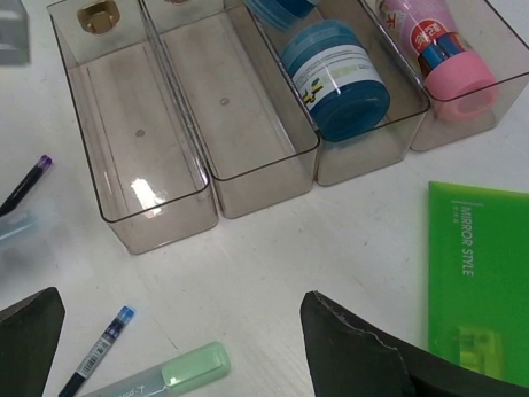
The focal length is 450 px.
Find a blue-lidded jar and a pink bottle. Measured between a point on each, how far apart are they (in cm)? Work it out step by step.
Blue-lidded jar: pixel (332, 62), depth ≈ 31.7 cm
Pink bottle: pixel (435, 28), depth ≈ 34.4 cm
Difference across the image ≈ 9.6 cm
Depth difference = 34.4 - 31.7 = 2.7 cm
Distance = √(difference across the image² + depth difference²) = √(9.6² + 2.7²) = 10.0 cm
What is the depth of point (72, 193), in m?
0.39
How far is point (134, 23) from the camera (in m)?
0.43
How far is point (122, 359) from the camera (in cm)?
32.5
